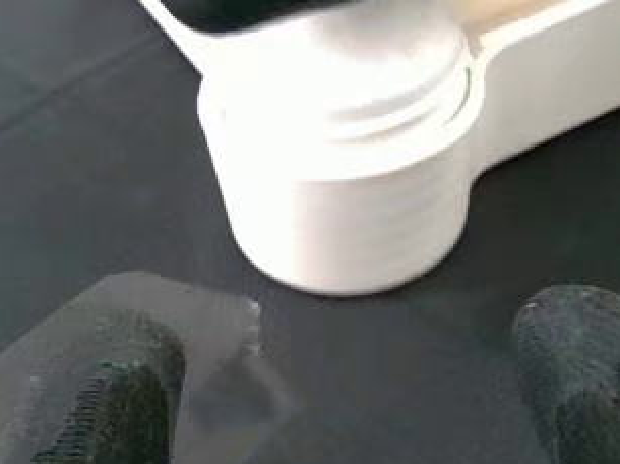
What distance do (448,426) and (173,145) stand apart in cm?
11.1

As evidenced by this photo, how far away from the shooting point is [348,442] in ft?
0.53

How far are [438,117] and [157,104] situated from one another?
107 millimetres

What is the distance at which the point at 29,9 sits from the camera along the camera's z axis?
0.940ft

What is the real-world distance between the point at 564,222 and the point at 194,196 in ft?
0.30

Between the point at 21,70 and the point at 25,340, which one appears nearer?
the point at 25,340

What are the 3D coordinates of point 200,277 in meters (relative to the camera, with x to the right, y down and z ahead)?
(-0.025, 0.011, 0.191)

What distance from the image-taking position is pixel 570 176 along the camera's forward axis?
0.21 meters

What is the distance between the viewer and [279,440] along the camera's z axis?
16.3 cm

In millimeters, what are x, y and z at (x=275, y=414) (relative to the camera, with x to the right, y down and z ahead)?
(-7, 37, 168)

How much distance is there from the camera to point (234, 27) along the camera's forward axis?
0.339 ft

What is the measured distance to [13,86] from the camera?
0.25 m

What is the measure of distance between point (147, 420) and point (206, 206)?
0.427 ft

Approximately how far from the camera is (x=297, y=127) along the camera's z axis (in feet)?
0.52

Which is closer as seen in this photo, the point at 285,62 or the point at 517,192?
the point at 285,62

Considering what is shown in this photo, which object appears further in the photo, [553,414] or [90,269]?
[90,269]

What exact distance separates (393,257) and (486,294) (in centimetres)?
2.4

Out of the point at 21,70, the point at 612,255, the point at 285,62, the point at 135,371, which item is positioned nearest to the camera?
the point at 135,371

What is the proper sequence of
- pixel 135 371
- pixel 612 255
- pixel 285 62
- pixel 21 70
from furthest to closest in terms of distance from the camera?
pixel 21 70, pixel 612 255, pixel 285 62, pixel 135 371

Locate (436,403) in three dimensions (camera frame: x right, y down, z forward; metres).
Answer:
(0.026, 0.035, 0.168)

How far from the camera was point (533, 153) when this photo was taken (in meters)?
0.22

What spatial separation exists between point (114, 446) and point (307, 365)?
0.339 ft

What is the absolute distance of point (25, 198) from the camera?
8.49 inches
